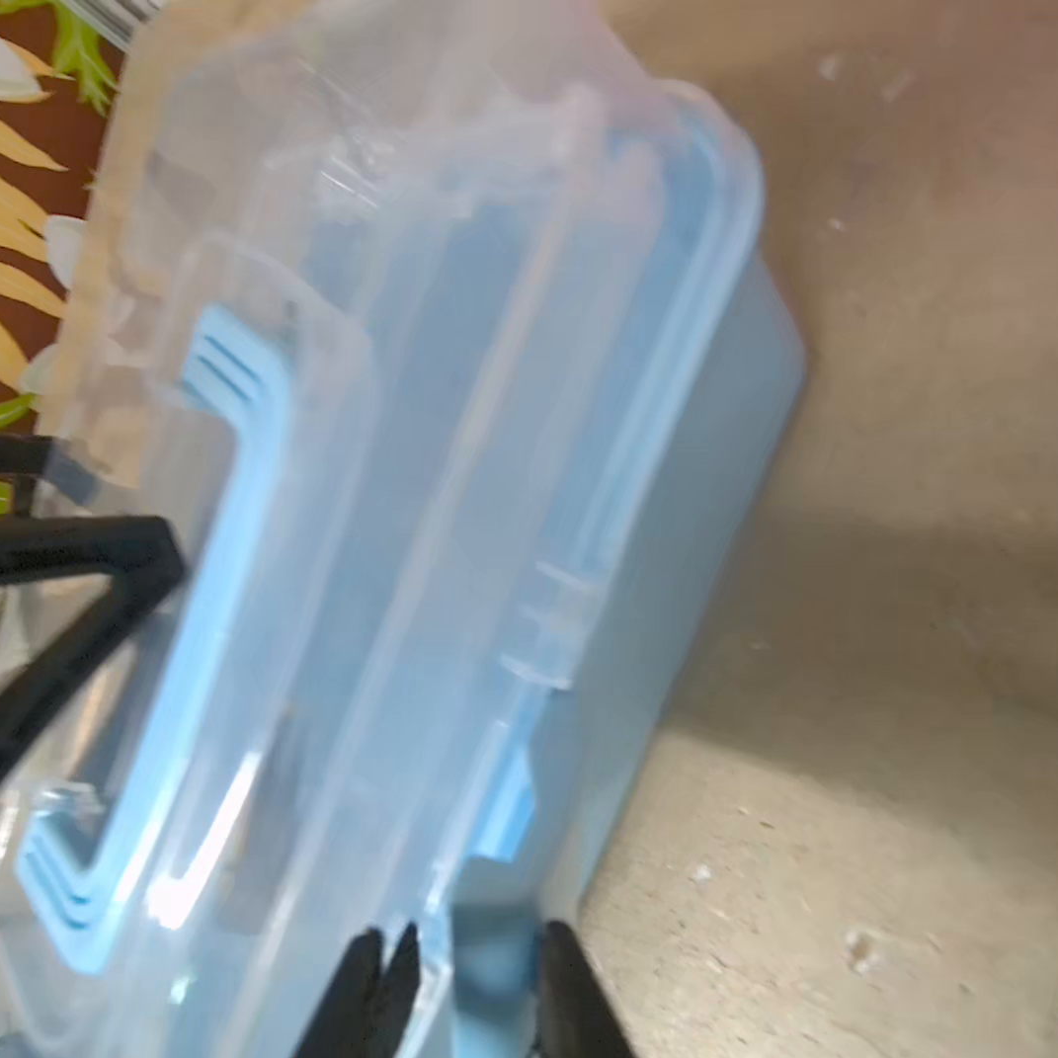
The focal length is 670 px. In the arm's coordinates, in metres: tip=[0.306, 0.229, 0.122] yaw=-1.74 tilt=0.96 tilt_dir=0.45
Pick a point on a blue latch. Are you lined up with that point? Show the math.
Blue latch: at (494, 1017)
Where the gripper would land if lowered vertically: (451, 970)
Gap right in the picture ~ 0.006 m
Gap up in the picture ~ -0.005 m
Picture right, in the arm's axes = (cos(yaw), sin(yaw)) = (cos(-1.74), sin(-1.74)) = (-0.168, -0.986)
Picture up, in the arm's axes = (-sin(yaw), cos(yaw)) = (0.986, -0.168)
Move = gap right * picture right + gap up * picture up = 0.006 * (-0.168, -0.986) + (-0.005) * (0.986, -0.168) = (-0.006, -0.005) m
Goal = tip + move = (0.306, 0.229) + (-0.006, -0.005) = (0.300, 0.224) m
Distance to move = sqrt((-0.006)**2 + (-0.005)**2) = 0.008 m
Lined up (within 0.02 m)? 0.008 < 0.02, so yes
